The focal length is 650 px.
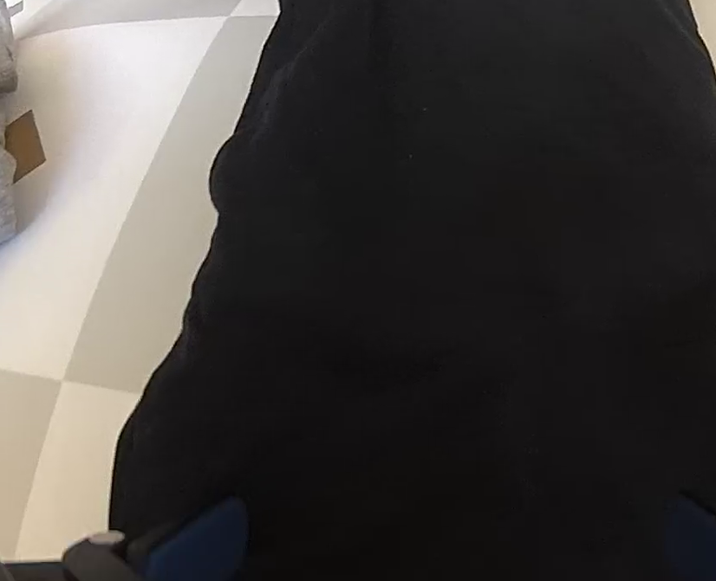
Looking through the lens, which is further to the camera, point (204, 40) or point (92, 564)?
point (204, 40)

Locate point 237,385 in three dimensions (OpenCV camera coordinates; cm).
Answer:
(-3.0, 2.3, 15.7)

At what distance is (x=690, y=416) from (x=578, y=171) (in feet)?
0.267

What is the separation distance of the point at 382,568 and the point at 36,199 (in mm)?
208

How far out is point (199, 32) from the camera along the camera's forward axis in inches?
11.58

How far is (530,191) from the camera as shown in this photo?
0.182 m

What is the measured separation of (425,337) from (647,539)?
0.074 m

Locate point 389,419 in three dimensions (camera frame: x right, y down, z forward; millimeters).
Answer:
(7, 31, 155)

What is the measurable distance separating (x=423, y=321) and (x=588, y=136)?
0.084 meters

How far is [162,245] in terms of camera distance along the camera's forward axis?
230 millimetres

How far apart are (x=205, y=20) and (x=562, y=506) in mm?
277

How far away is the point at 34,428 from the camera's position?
0.645 ft

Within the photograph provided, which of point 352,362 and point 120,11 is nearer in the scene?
point 352,362

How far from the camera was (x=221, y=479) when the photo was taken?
0.489ft

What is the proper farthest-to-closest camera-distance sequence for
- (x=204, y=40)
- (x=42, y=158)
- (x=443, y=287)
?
(x=204, y=40)
(x=42, y=158)
(x=443, y=287)

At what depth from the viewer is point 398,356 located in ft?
0.526

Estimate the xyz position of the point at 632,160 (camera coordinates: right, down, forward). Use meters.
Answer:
(0.085, -0.043, 0.189)

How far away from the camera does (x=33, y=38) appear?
0.320m

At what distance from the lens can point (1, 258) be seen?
23.5 centimetres

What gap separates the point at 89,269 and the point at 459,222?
0.456 feet

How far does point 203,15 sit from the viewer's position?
303 mm

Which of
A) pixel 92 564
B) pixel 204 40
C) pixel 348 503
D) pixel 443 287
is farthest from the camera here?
pixel 204 40

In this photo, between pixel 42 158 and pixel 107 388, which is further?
pixel 42 158
